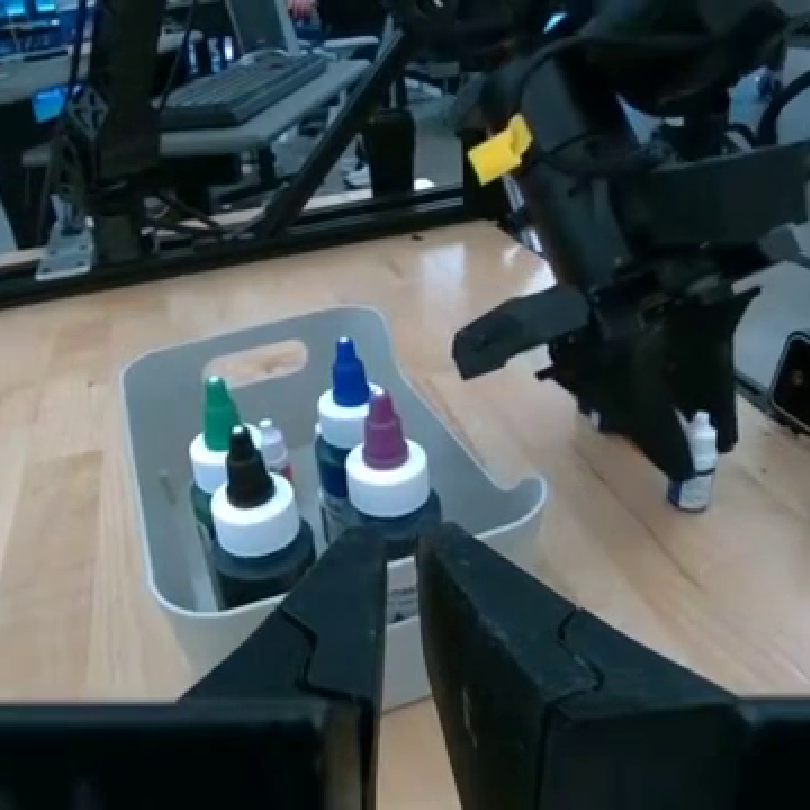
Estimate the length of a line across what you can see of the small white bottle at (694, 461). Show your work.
Real size ≈ 4.6 cm
Edge pixels: (687, 509), (702, 413)
Size in pixels = √((702 - 687)² + (509 - 413)²) = 97 px
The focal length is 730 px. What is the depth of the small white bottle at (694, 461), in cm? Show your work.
Distance = focal length · real size / size in pixels = 730 · 4.6 / 97 = 34.6 cm
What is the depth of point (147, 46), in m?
0.572
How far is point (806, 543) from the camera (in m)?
0.323
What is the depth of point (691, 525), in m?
0.341
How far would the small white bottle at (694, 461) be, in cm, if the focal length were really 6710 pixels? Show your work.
Distance = focal length · real size / size in pixels = 6710 · 4.6 / 97 = 318.2 cm
